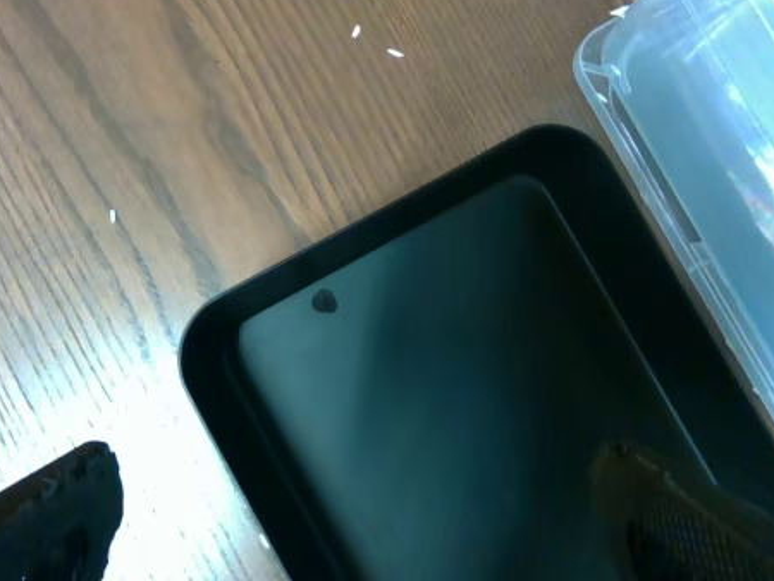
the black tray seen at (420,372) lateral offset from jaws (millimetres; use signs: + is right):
31
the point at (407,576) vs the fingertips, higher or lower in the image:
lower
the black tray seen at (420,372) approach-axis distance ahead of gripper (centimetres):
14
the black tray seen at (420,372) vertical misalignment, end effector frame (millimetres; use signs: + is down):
79
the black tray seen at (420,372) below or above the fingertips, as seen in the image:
above
